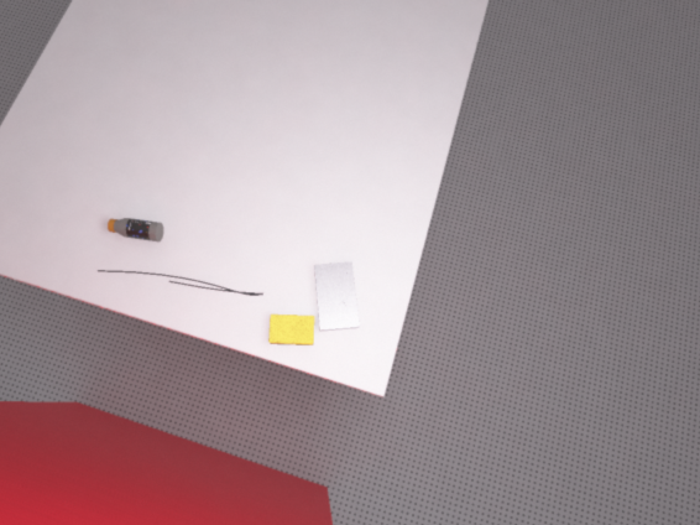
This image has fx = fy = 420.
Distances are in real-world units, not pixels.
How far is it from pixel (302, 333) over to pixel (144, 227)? 410 mm
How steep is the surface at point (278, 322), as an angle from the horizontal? 0 degrees
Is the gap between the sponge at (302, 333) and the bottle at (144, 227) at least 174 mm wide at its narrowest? yes
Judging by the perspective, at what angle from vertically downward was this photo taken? 20 degrees
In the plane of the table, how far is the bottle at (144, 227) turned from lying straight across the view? 7 degrees
